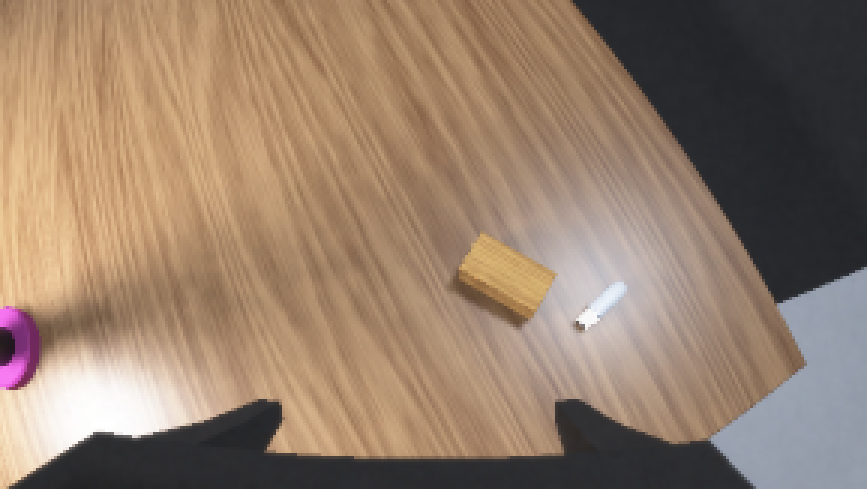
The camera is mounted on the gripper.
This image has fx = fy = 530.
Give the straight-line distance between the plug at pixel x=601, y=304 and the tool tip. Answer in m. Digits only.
0.314

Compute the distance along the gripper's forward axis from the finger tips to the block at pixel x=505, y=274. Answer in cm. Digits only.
27.1

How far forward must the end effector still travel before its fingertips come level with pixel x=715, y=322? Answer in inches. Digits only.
11.5

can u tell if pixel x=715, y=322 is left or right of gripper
right

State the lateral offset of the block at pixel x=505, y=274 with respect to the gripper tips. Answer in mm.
45 to the right

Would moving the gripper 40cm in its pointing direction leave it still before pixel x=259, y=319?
no

